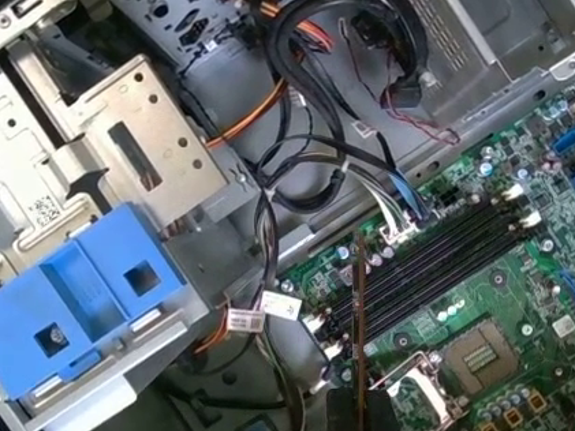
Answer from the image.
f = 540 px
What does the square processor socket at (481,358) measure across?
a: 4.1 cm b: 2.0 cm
a: 4.1 cm
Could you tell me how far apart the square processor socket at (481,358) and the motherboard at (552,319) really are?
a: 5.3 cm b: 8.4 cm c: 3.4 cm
a: 5.3 cm
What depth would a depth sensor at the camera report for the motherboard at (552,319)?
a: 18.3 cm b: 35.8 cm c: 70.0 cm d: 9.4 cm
b: 35.8 cm
